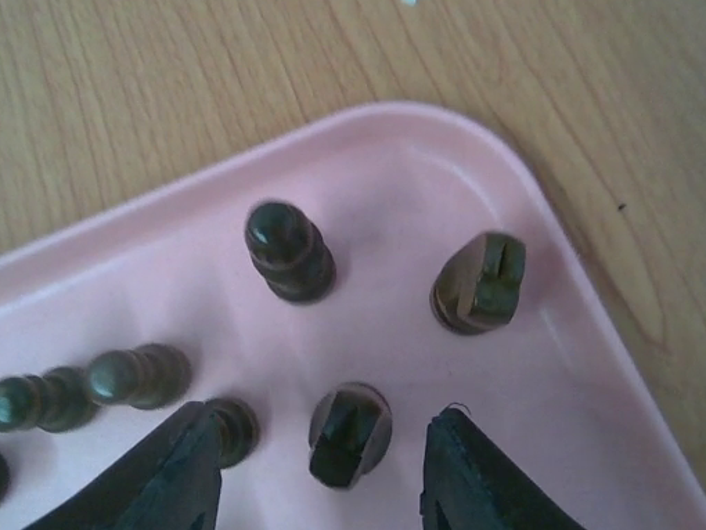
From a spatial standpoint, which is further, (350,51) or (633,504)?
(350,51)

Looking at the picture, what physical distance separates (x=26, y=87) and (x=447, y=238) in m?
0.128

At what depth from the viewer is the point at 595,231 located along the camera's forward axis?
13.1cm

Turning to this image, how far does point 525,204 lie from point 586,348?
3.4 centimetres

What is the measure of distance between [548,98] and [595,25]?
0.080 feet

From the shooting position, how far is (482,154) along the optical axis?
0.126m

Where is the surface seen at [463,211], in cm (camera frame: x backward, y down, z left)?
(-13.2, -1.3, -2.6)

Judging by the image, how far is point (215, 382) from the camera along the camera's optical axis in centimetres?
12.8

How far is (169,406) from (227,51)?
0.096 meters

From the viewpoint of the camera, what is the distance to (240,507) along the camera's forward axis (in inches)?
4.82

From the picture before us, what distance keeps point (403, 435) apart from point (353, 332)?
0.083 ft

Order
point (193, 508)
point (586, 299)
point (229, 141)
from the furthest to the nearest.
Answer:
point (229, 141) → point (586, 299) → point (193, 508)

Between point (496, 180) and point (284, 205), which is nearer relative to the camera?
point (284, 205)

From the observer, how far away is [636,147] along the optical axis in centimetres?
13.5

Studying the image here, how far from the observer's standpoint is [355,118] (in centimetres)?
12.7

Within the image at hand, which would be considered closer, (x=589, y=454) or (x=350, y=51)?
(x=589, y=454)

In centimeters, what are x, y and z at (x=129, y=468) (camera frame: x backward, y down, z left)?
(-6.4, 2.4, 2.7)

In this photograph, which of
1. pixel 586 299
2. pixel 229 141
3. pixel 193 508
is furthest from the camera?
pixel 229 141

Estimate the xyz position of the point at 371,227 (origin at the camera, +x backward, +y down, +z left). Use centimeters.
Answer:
(-13.2, -0.9, -0.4)

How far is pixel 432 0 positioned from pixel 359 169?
0.054 metres

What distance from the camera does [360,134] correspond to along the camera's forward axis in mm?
131

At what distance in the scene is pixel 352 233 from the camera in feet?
0.435

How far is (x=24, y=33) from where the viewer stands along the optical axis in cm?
15.5
